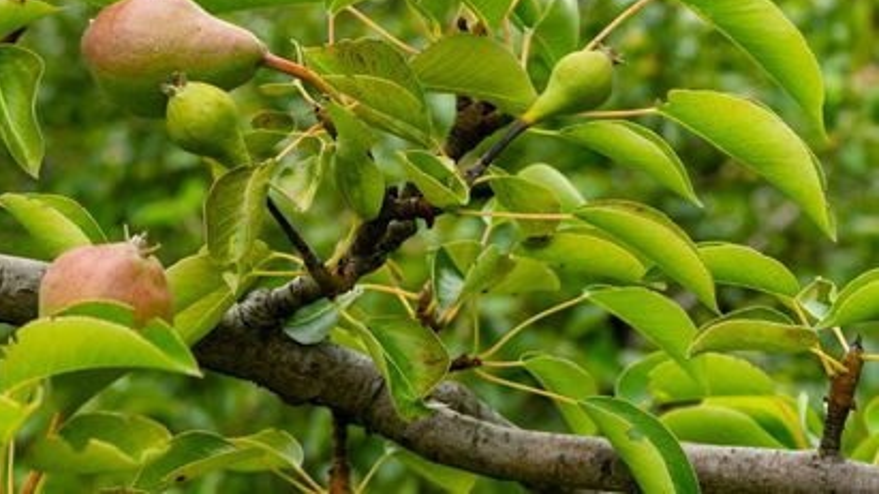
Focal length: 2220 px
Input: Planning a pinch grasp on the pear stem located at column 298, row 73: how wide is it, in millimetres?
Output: 4
